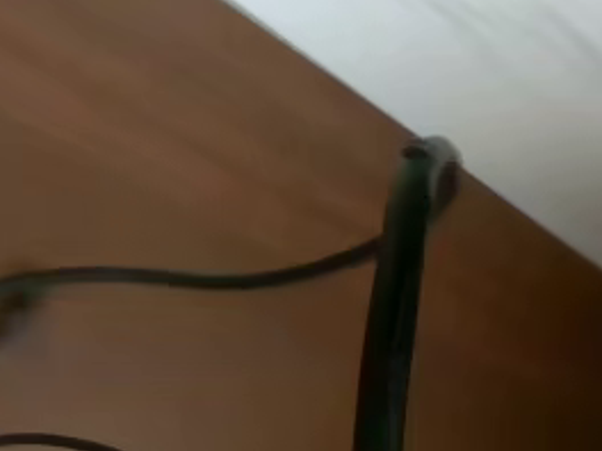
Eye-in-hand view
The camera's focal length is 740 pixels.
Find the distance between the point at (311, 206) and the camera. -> Looks like 55.8 centimetres.
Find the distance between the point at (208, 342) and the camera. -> Looks like 49.9 centimetres.
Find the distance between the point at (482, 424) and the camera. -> Looks like 62.7 centimetres.
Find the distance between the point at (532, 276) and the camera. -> Looks like 68.5 centimetres.
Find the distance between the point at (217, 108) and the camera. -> Looks like 52.7 centimetres.
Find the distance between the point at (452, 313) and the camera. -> Looks like 62.3 centimetres.
